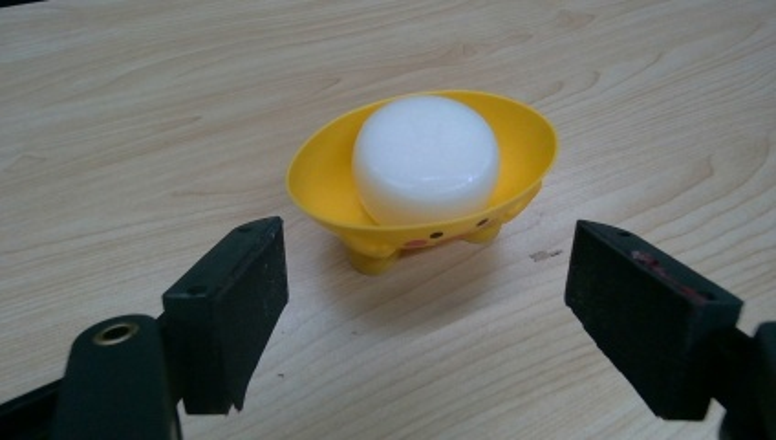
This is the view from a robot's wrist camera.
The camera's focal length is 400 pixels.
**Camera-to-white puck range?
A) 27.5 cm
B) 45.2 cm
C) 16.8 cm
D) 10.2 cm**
C

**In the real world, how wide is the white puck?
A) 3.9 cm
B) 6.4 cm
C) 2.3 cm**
B

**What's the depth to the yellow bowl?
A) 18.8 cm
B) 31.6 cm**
A

